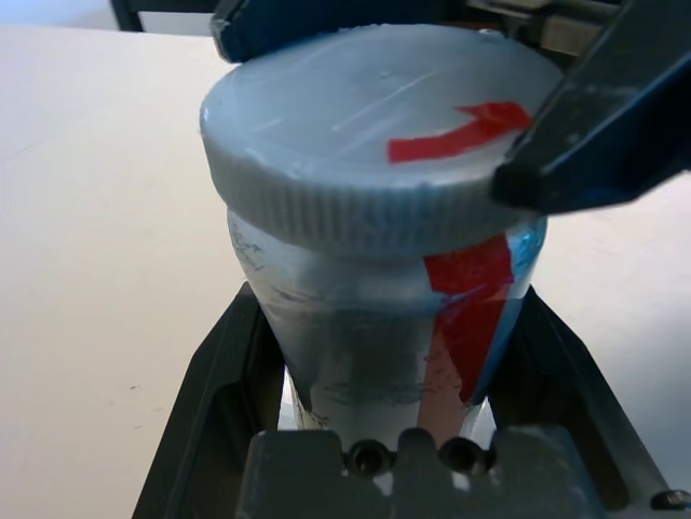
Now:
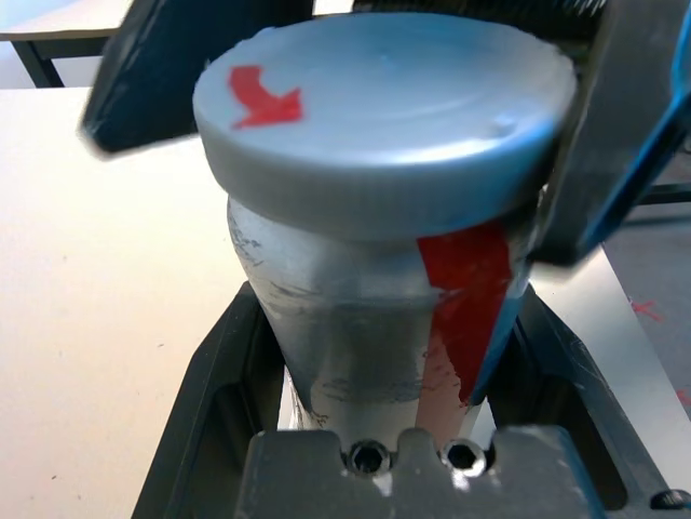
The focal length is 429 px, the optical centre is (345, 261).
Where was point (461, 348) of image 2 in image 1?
on the gripper
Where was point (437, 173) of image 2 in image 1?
moved
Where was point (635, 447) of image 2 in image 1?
on the gripper
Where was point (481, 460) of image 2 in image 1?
on the gripper
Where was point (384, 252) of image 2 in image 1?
moved
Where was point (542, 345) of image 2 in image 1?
on the gripper
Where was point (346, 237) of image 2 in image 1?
moved
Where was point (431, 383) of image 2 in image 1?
on the gripper
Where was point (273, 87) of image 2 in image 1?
moved
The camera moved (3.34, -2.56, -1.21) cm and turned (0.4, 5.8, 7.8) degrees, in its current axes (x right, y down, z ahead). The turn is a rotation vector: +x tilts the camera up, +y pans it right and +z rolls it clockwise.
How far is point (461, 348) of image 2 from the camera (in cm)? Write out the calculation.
In image 1: it moves with the camera, so can't triangulate
Estimated depth ≈ 7.8 cm
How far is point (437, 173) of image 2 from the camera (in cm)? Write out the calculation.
In image 1: it moved, so can't triangulate
Estimated depth ≈ 5.3 cm
